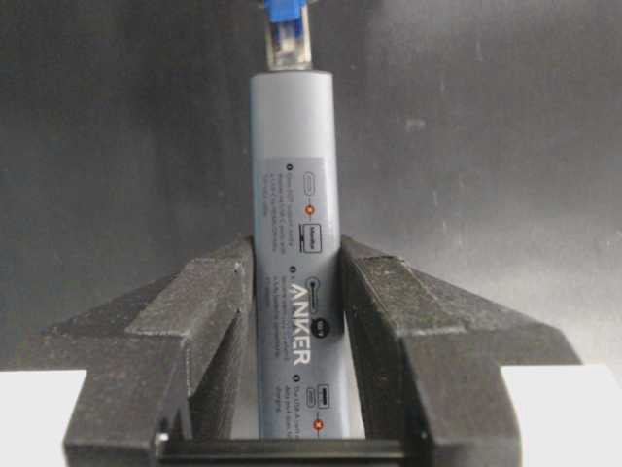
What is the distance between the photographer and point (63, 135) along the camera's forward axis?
0.23 metres

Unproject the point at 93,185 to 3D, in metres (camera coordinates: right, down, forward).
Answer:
(-0.079, -0.017, 0.236)

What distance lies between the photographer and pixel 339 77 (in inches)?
9.10

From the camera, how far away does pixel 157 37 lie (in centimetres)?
23.0

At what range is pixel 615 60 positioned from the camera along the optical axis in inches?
8.81

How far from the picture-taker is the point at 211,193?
0.23m

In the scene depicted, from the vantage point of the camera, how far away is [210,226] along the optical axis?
23.7 cm

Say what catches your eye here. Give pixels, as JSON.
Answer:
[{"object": "hub", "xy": [293, 244]}]

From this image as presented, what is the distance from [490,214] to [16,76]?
18.7 centimetres

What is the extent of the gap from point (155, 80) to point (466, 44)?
4.61 inches

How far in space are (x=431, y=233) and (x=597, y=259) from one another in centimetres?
6.4

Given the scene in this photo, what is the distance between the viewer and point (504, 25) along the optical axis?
229 mm

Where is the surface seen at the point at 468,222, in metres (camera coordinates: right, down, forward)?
(0.064, -0.003, 0.236)

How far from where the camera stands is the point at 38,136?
0.769 ft

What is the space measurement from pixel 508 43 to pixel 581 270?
9.0 cm
